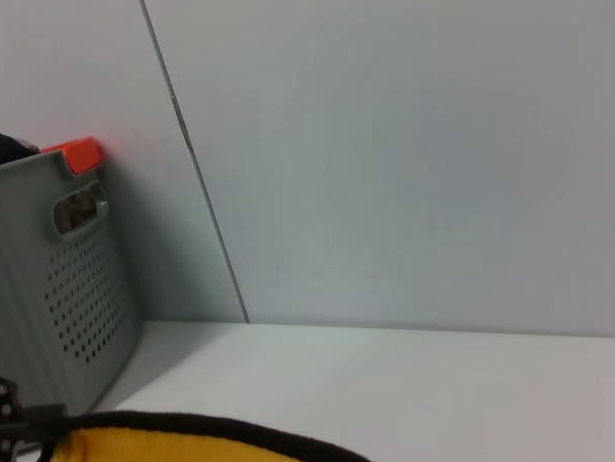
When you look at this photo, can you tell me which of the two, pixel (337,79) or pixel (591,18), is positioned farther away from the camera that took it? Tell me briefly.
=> Comparing pixel (337,79) with pixel (591,18), the object at greater depth is pixel (337,79).
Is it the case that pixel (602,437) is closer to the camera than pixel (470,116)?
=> yes
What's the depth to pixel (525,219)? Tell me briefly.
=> In camera coordinates, pixel (525,219) has a depth of 0.475 m.
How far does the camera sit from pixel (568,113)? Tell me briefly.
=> In this image, the depth of pixel (568,113) is roughly 0.429 m.
